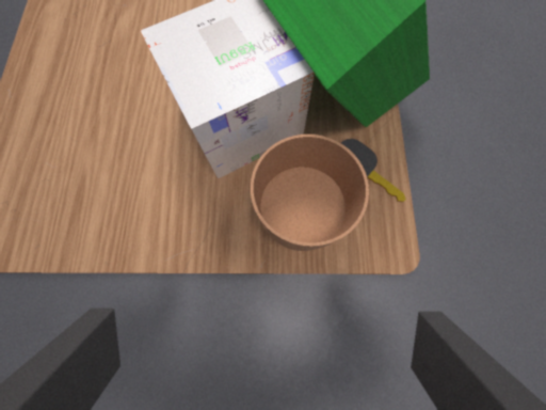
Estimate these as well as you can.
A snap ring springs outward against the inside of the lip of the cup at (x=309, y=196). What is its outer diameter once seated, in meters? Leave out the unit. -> 0.054
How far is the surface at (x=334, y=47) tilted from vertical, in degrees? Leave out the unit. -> 56
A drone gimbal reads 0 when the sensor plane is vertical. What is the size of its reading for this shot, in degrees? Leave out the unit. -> 74
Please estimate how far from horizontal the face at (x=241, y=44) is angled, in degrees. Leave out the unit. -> 0
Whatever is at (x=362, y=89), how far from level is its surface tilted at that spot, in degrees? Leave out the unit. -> 90
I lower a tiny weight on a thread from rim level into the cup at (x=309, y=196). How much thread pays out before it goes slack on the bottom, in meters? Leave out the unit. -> 0.033
